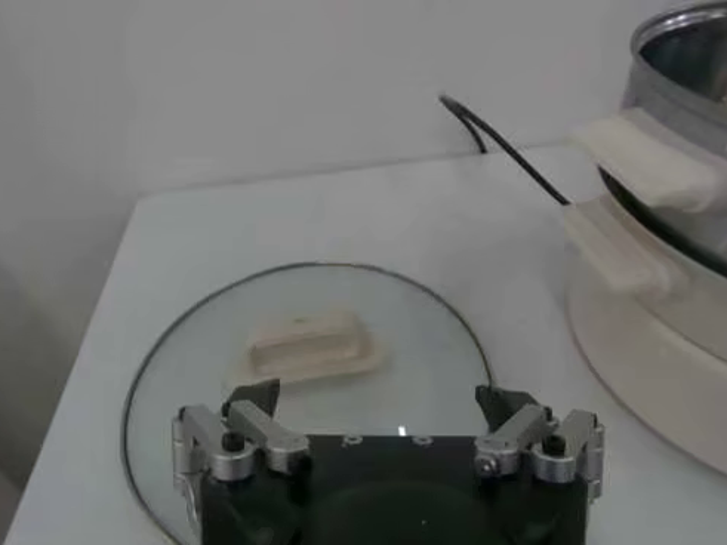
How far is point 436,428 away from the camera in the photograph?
33.2cm

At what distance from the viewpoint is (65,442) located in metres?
0.335

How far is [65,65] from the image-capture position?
49.3 centimetres

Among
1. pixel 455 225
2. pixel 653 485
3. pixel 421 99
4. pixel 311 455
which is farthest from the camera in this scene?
pixel 421 99

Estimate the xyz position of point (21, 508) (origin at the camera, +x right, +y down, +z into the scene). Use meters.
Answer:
(-0.218, 0.150, 0.300)

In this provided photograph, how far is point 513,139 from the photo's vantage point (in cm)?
65.3

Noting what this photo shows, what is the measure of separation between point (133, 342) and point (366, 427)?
0.215 meters

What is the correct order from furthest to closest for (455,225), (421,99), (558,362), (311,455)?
(421,99) → (455,225) → (558,362) → (311,455)

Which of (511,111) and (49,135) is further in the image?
(511,111)

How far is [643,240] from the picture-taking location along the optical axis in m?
0.277

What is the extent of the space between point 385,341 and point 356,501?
26.6cm

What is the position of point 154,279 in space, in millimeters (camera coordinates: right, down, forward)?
(-204, 7, 472)

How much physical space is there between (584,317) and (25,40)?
0.573m

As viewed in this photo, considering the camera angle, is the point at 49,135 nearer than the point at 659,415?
No

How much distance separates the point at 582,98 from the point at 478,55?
0.162 metres

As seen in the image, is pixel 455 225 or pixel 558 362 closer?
pixel 558 362

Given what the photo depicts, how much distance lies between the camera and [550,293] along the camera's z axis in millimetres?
437

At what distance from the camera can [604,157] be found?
259 mm

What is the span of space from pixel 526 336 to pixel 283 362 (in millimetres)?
195

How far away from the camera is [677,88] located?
0.247 metres

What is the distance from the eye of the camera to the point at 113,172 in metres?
0.568

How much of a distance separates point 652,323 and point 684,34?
214 millimetres

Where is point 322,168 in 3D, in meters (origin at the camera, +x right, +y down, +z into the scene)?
(-0.053, -0.132, 0.622)
